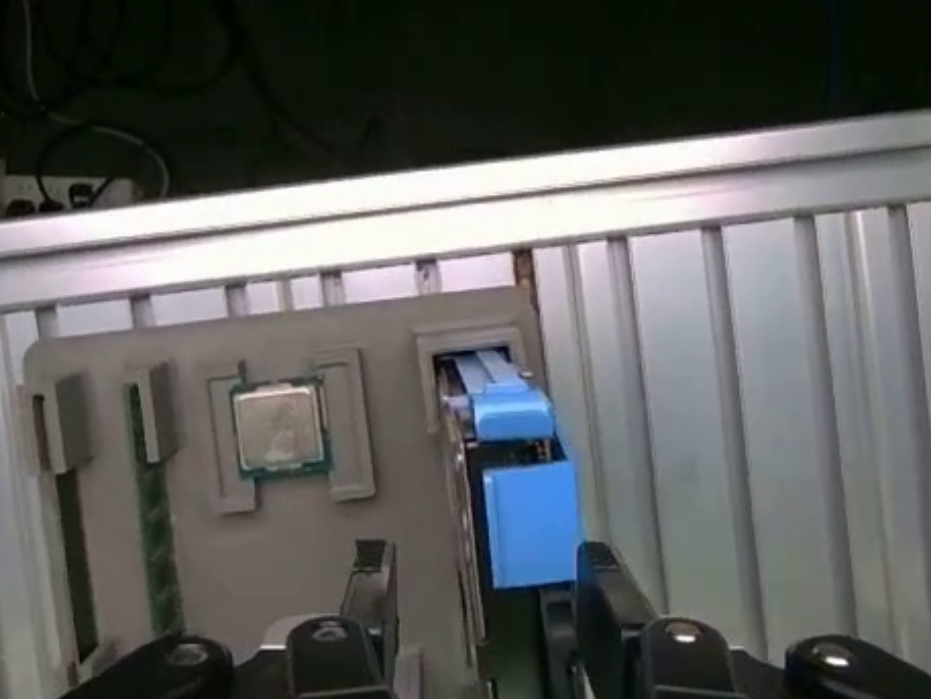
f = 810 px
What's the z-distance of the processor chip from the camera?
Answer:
313 mm
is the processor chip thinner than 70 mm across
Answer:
yes
